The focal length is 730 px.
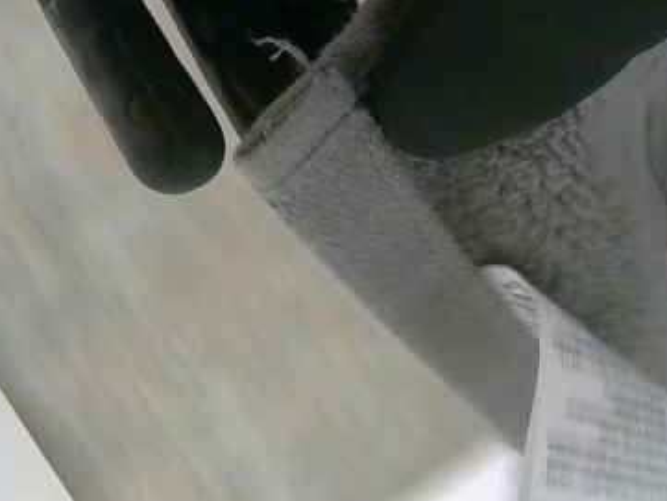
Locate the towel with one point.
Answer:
[518,196]

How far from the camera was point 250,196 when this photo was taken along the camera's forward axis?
2.051ft

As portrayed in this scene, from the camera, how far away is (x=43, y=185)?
61.9 centimetres

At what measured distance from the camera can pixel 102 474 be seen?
64.2 cm

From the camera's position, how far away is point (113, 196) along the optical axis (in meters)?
0.622

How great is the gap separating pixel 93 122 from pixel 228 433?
288 mm

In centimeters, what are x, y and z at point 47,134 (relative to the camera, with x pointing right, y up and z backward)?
(-24.1, 9.9, -61.6)

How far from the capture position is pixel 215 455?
64.3 centimetres

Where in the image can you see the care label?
(619, 442)

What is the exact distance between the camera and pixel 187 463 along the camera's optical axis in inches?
25.31

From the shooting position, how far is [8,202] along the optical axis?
2.033 feet

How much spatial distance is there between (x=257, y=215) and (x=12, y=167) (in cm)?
20.9

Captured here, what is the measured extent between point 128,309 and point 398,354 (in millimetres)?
233

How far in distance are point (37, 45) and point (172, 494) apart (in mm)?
398

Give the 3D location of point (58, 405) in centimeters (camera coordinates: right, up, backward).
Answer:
(-23.1, -12.9, -63.6)

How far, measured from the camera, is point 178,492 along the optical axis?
645mm
